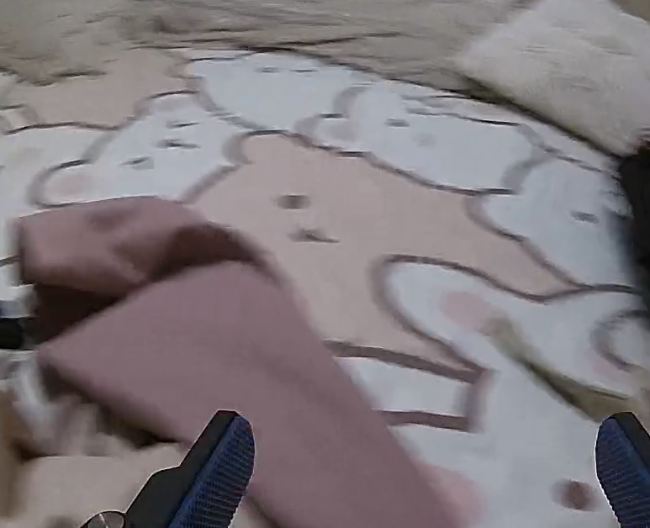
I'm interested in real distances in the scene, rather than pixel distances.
**Estimate the distance that separates point (205, 458) and point (430, 353).**
approx. 28.0 cm

**How far off is point (258, 527) from whoever took this picture?**
approx. 20.8 cm

**Does point (205, 458) appear closer to the camera than point (122, 276) in this picture? True or false?**
true

**Depth estimate for point (430, 353), please.**
approx. 35.7 cm

**Does point (328, 223) or point (333, 137) sit farther from the camera?**
point (333, 137)

